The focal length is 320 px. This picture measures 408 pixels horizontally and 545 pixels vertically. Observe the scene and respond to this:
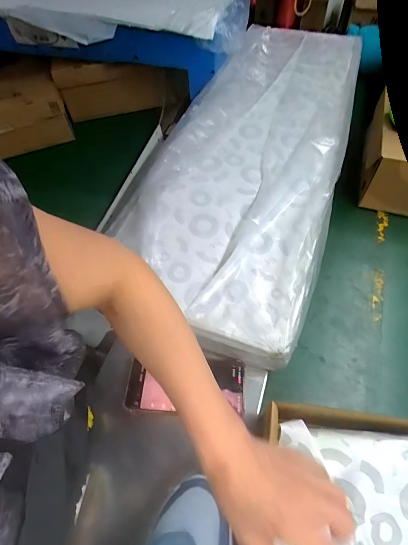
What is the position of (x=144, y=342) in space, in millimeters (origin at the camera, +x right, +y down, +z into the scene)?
(-57, 66, 308)

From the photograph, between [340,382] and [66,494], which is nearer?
[66,494]

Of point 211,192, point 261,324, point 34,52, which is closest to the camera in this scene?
point 261,324

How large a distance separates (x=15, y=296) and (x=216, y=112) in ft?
1.999

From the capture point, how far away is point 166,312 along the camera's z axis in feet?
1.020

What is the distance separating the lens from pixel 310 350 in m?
0.506

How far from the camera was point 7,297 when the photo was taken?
171 millimetres

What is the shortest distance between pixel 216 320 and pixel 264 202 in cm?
21.9

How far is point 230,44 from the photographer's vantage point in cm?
70.6

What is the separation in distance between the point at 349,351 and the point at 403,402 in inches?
3.97

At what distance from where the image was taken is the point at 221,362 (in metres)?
0.467

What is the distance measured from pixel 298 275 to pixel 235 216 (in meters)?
0.146

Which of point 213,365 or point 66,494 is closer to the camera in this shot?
point 66,494

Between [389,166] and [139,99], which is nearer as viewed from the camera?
[389,166]

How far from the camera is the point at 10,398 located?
7.91 inches

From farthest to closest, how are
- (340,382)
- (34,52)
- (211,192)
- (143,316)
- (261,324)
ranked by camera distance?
(34,52)
(211,192)
(340,382)
(261,324)
(143,316)

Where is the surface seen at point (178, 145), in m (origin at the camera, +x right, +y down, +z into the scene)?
(-0.046, -0.231, 0.590)

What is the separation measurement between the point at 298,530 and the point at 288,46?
0.965m

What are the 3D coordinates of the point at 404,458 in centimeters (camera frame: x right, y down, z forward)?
(21.6, 19.9, 34.8)

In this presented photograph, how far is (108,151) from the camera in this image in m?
0.968

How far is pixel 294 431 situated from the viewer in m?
0.363

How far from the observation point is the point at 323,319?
1.725 ft

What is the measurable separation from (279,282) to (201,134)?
1.129 ft
